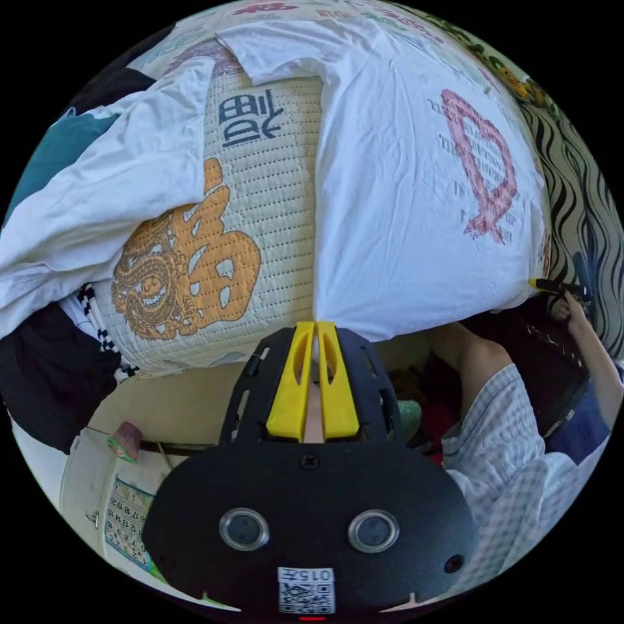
Input: How far away from the viewer does the point at (446, 210) sit?
Output: about 16.9 cm
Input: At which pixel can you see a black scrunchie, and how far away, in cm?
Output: not in this picture
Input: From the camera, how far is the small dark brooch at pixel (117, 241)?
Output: not in the image
